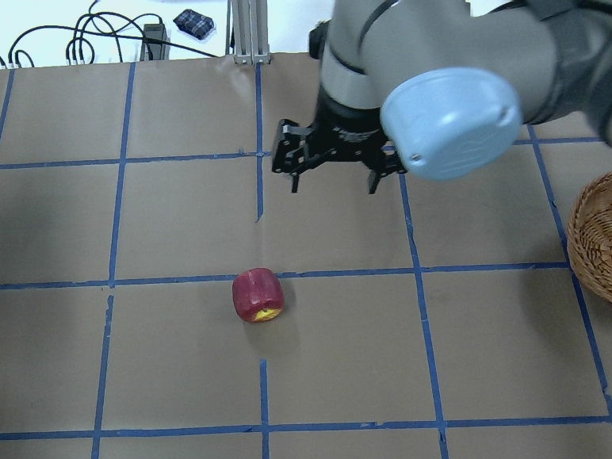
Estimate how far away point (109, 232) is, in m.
0.938
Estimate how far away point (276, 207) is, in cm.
93.8
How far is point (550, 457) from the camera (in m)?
0.749
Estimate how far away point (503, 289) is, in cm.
85.5
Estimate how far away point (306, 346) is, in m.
0.830
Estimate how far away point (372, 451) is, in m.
0.766
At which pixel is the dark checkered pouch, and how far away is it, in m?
(200, 26), 1.205 m
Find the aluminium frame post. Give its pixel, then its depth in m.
(246, 21), 0.980 m
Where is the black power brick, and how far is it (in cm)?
(156, 43), 117.7 cm
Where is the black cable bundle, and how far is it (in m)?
(108, 28), 1.225 m
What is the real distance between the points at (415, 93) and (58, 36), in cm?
112.8
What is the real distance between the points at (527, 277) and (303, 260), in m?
0.349
